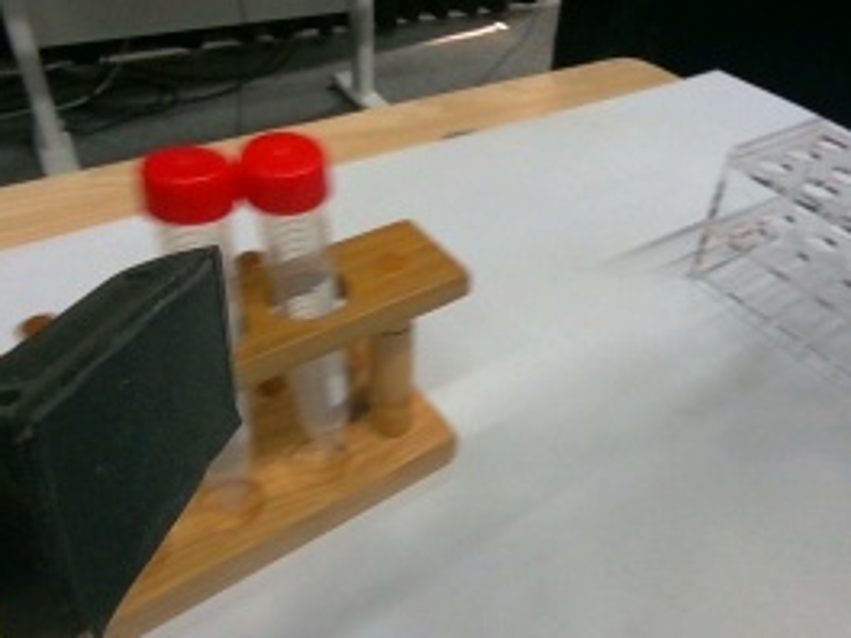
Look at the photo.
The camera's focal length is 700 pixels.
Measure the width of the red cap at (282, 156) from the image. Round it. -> roughly 2 cm
